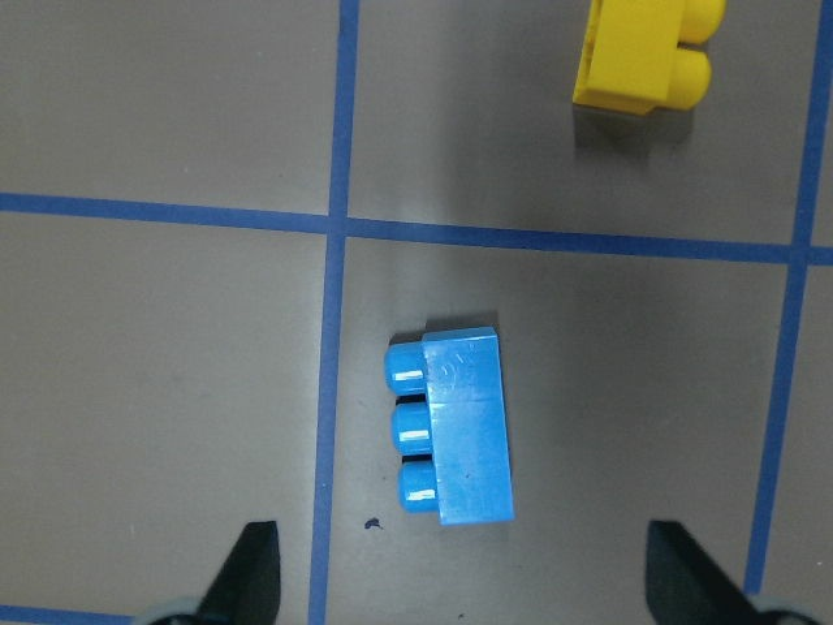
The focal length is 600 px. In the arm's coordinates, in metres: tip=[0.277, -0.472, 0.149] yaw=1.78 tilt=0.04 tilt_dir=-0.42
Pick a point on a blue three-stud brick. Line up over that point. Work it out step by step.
Blue three-stud brick: pixel (469, 422)
Going straight down, the gripper lands at: (451, 393)
Gap right in the picture ≈ 0.008 m
Gap up in the picture ≈ -0.015 m
Picture right, in the arm's axes = (cos(yaw), sin(yaw)) = (cos(1.78), sin(1.78)) = (-0.208, 0.978)
Picture up, in the arm's axes = (-sin(yaw), cos(yaw)) = (-0.978, -0.208)
Move = gap right × picture right + gap up × picture up = 0.008 × (-0.208, 0.978) + (-0.015) × (-0.978, -0.208) = (0.013, 0.011) m
New position = tip + move = (0.277, -0.472) + (0.013, 0.011) = (0.290, -0.461) m
Distance to move = √(0.013² + 0.011²) = 0.017 m
Lined up to begin with (within 0.02 m)? 0.017 < 0.02, so yes
